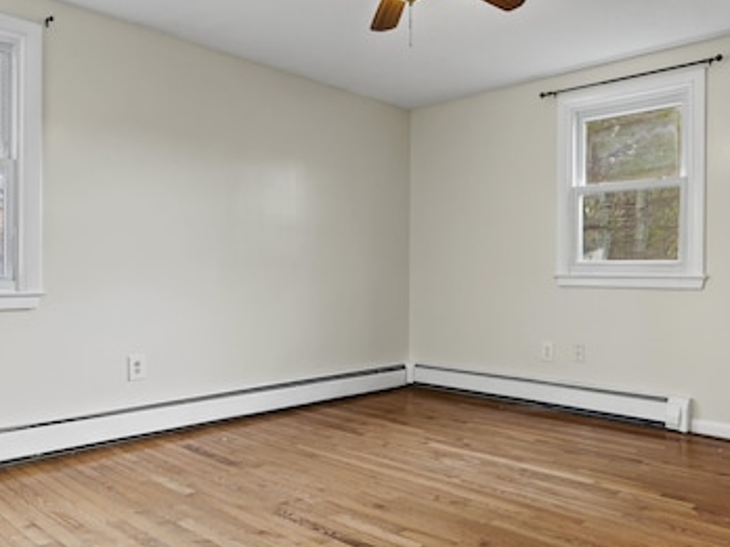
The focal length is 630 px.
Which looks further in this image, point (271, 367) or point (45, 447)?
point (271, 367)

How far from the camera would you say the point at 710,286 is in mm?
3674

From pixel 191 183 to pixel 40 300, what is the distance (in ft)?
3.67

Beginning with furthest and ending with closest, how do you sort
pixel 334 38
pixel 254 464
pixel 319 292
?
pixel 319 292
pixel 334 38
pixel 254 464

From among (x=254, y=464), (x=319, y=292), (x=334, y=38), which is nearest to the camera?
(x=254, y=464)

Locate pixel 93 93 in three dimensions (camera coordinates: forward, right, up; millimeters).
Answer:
(3635, -1501, 1008)

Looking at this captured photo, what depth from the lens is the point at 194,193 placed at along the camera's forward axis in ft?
13.3

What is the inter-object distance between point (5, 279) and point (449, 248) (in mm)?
3120

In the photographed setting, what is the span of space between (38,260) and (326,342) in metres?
2.09

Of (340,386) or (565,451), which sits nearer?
(565,451)

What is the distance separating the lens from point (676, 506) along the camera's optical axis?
256cm

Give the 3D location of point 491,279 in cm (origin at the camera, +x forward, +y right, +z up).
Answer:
(486, 101, -5)

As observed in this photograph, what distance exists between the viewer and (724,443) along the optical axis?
3.50 m

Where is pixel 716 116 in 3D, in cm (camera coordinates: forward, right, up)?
(365, 214, 95)

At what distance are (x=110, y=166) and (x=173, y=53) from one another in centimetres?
83

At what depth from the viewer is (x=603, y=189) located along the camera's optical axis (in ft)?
14.0

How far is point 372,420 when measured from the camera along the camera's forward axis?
13.7 ft

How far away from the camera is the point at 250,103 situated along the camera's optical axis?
4360 mm

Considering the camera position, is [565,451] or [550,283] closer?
[565,451]

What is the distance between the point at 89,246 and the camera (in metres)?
3.62

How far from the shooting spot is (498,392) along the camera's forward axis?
476 centimetres

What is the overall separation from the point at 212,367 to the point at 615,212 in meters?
2.90

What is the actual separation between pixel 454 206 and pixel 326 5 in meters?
2.19
